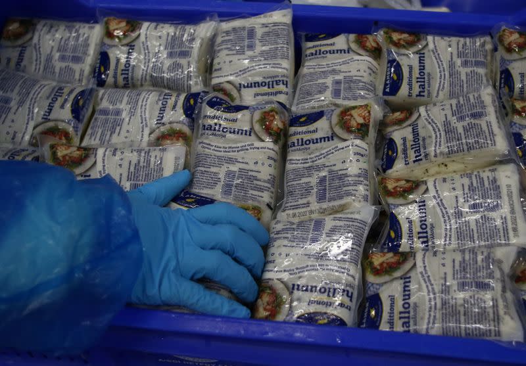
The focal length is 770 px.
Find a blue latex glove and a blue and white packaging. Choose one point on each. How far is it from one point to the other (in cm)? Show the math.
Blue latex glove: at (195, 250), depth: about 70.7 cm
Blue and white packaging: at (448, 138), depth: about 76.8 cm
Offset in the image plane: about 26.8 cm
Depth offset = 76.8 - 70.7 = 6.1 cm
Distance = sqrt(offset in the image plane^2 + depth offset^2) = sqrt(26.8^2 + 6.1^2) = 27.5 cm
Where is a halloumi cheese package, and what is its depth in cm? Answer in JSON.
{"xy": [116, 161], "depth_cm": 78.4}
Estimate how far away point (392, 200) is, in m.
0.76
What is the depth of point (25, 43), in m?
0.90
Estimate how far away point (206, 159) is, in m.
0.79
